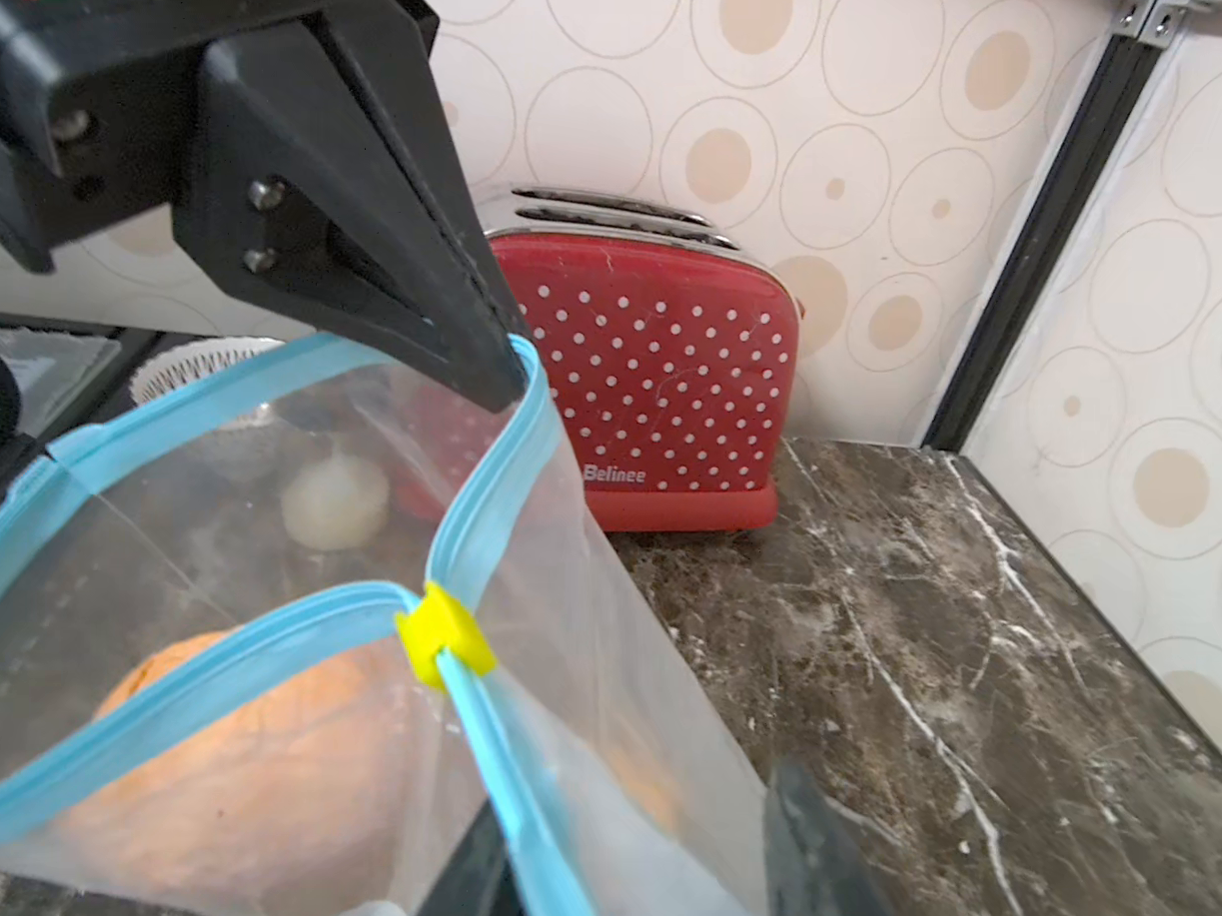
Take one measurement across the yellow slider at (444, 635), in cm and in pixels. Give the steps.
Physical size ≈ 1.0 cm
Edges: (408, 653), (475, 620)
Size in pixels = √((475 - 408)² + (653 - 620)²) = 75 px
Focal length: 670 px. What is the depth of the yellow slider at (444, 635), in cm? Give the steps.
Depth = focal length · physical size / size in pixels = 670 · 1.0 / 75 = 8.9 cm
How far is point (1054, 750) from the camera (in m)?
0.415
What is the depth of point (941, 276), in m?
0.668
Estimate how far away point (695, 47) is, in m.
0.521
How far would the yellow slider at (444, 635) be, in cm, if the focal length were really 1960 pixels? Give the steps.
Depth = focal length · physical size / size in pixels = 1960 · 1.0 / 75 = 26.1 cm
